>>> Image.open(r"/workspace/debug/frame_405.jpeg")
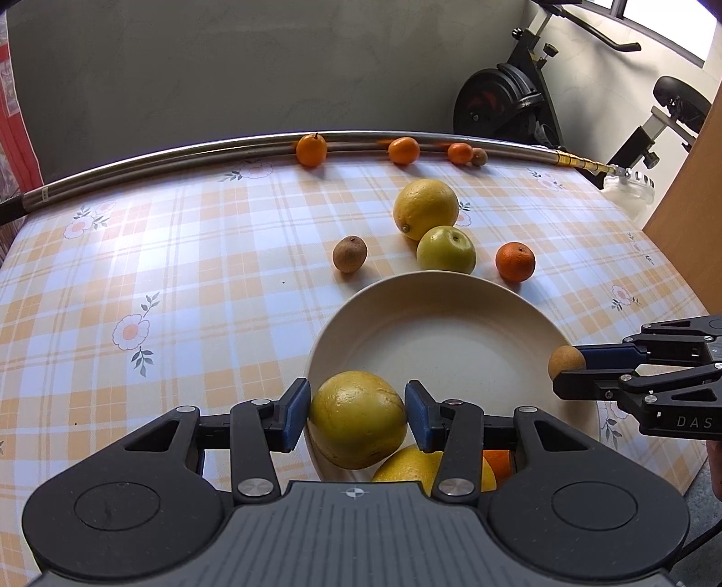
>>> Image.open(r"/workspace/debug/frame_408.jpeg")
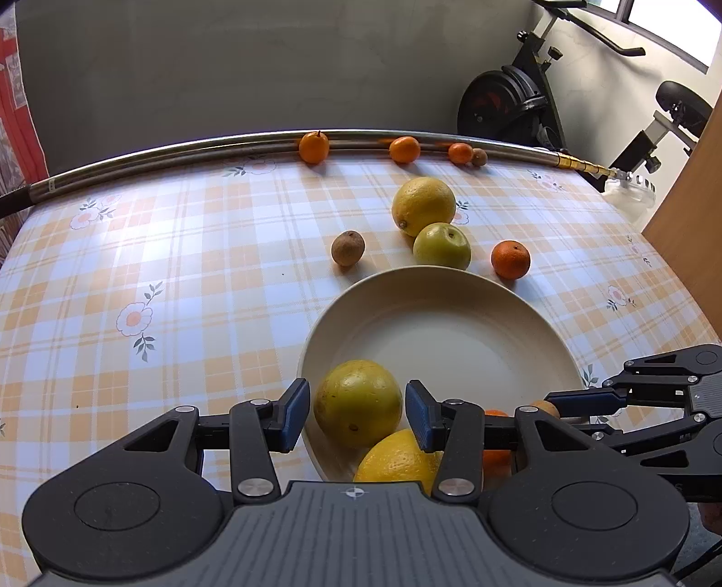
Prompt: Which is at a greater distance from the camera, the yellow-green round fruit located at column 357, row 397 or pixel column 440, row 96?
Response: pixel column 440, row 96

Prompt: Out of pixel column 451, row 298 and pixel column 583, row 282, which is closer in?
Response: pixel column 451, row 298

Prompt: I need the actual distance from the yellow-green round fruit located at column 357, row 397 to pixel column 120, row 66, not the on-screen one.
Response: 1404 millimeters

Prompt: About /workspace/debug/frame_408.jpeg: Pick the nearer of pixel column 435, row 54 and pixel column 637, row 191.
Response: pixel column 637, row 191

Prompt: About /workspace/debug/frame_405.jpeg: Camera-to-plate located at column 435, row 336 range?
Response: 248 millimeters

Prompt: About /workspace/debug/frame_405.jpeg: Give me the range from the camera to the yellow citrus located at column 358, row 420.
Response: 120 millimeters

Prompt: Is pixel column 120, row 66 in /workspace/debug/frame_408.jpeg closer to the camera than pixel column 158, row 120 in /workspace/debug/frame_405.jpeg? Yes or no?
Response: yes

